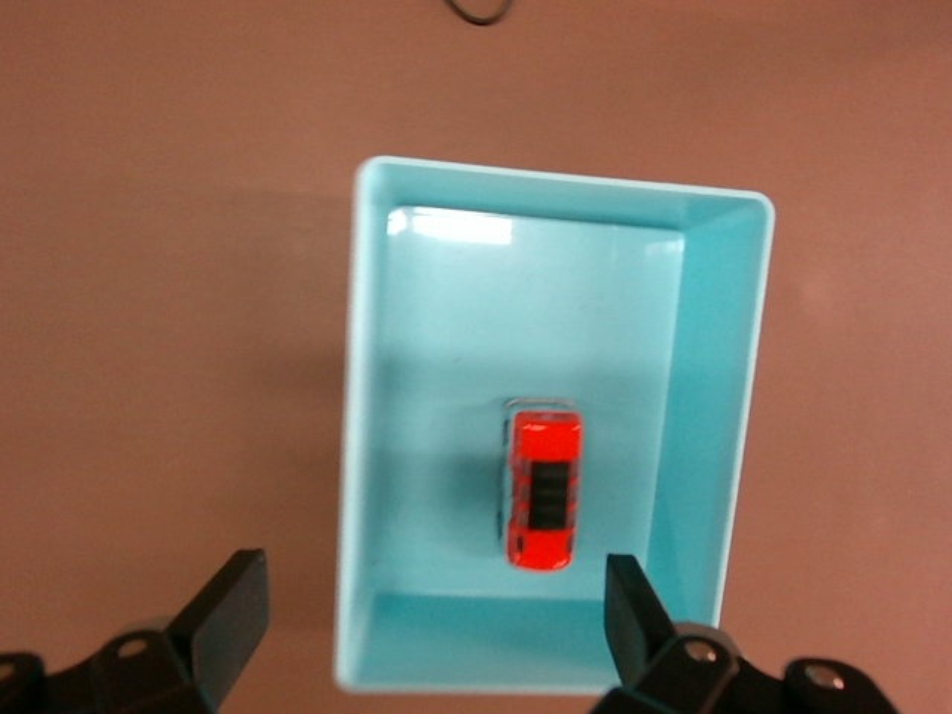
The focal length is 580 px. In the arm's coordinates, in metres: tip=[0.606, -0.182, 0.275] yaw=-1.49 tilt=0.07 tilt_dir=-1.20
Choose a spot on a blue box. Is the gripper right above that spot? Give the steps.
Blue box: at (603, 293)
Going straight down, the gripper lands at: (436, 404)
Offset right in the image ≈ 0.129 m
Offset up in the image ≈ 0.082 m
Image right, in the arm's axes = (cos(yaw), sin(yaw)) = (cos(-1.49), sin(-1.49)) = (0.081, -0.997)
Image up, in the arm's axes = (-sin(yaw), cos(yaw)) = (0.997, 0.081)
Move = offset right × image right + offset up × image up = 0.129 × (0.081, -0.997) + 0.082 × (0.997, 0.081) = (0.092, -0.122) m
New position = tip + move = (0.606, -0.182) + (0.092, -0.122) = (0.698, -0.304) m
Distance to move = √(0.092² + (-0.122)²) = 0.153 m
Lined up (within 0.02 m)? 0.153 ≥ 0.02, so no
